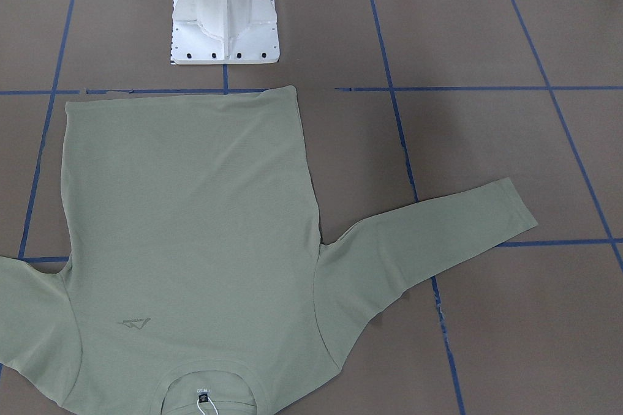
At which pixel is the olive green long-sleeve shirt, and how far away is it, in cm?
(198, 266), 81.6 cm
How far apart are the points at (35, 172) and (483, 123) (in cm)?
101.0
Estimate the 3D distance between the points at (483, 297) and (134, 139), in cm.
78.5
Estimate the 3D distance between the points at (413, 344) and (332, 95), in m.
0.575
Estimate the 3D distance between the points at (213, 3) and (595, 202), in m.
0.951
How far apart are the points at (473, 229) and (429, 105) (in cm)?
31.8
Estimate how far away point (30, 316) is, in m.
0.765
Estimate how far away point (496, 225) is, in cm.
88.2
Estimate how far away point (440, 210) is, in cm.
89.0
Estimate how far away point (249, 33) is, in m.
1.060
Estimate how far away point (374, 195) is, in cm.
89.9
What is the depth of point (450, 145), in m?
0.966
